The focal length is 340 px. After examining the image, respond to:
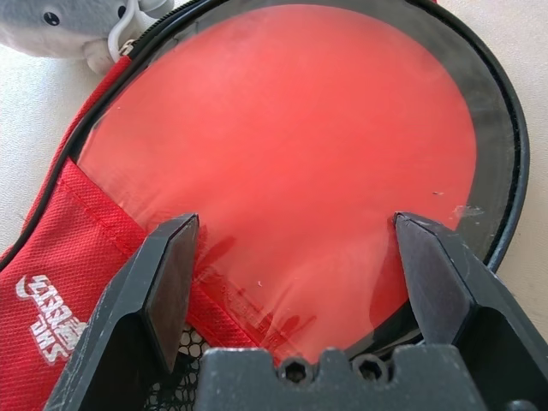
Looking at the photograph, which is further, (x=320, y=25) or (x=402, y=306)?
(x=320, y=25)

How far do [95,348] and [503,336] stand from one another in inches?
3.31

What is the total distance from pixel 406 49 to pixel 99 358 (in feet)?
0.569

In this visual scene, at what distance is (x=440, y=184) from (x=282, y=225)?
2.56 inches

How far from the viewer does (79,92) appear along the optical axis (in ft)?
0.604

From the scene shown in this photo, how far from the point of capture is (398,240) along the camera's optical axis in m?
0.120

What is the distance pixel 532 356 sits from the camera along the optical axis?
64mm

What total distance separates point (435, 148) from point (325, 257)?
67 millimetres

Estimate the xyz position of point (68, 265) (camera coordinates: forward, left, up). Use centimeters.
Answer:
(12.3, 7.4, -2.3)

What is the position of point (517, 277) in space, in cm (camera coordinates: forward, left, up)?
(12.4, -9.2, -2.8)

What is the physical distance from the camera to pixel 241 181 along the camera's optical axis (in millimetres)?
138

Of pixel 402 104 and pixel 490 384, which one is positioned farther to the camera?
pixel 402 104

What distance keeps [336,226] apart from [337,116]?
0.052 meters

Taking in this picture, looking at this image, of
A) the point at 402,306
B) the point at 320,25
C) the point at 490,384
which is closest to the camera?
the point at 490,384

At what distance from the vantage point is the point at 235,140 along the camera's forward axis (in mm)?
147

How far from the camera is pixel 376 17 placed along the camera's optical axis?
0.556ft

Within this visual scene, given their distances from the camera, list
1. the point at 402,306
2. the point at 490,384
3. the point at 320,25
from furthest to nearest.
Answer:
the point at 320,25 > the point at 402,306 > the point at 490,384

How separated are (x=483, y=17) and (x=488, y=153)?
0.083 metres

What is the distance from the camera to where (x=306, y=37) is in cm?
16.7

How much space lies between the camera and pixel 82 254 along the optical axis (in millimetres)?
124

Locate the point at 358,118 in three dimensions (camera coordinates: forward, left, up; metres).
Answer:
(0.149, -0.039, 0.037)

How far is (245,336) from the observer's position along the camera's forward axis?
0.114 metres
